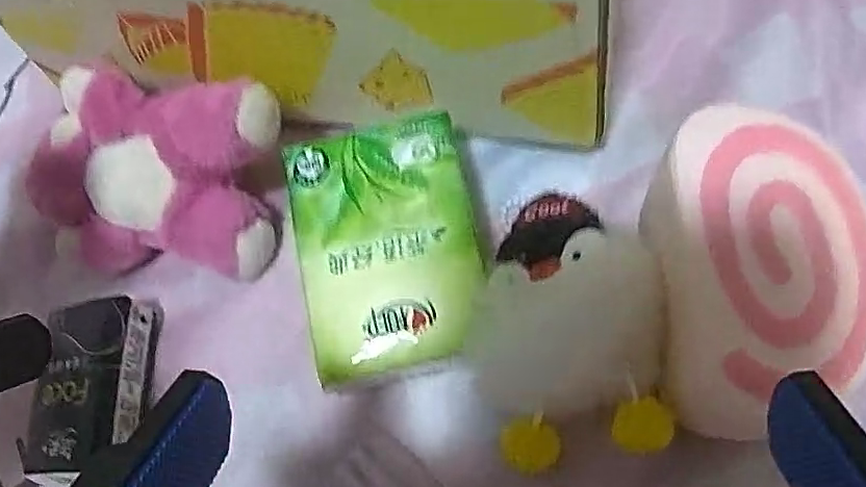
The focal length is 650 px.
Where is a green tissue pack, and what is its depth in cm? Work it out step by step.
Pixel: (384, 252)
Opposite edges: (299, 267), (480, 230)
Size in the image = √((480 − 299)² + (267 − 230)²) = 185 px
Physical size ≈ 5.3 cm
Distance = focal length × physical size / size in the image = 650 × 5.3 / 185 = 18.6 cm
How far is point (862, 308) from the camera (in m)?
0.129
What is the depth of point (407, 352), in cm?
16.6
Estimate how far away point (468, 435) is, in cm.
17.5
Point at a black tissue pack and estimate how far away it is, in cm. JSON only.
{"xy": [91, 382], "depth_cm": 17.0}
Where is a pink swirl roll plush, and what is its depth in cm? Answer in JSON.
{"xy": [772, 272], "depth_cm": 13.4}
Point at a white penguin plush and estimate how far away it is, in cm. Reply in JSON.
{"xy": [564, 323], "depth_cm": 15.5}
